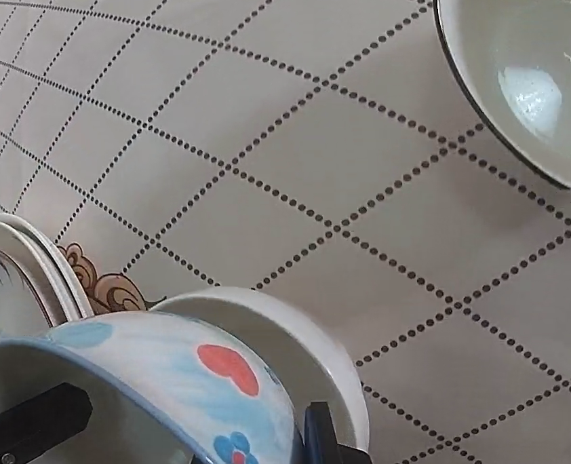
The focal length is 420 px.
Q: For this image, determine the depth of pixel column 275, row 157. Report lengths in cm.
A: 19.7 cm
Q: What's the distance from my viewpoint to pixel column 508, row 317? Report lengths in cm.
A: 15.7 cm
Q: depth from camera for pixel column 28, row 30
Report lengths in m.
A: 0.277 m
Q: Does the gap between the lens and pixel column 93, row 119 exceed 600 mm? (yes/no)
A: no
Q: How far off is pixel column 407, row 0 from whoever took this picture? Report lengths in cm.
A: 16.6 cm
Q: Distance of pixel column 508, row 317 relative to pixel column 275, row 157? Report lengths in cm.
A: 12.7 cm
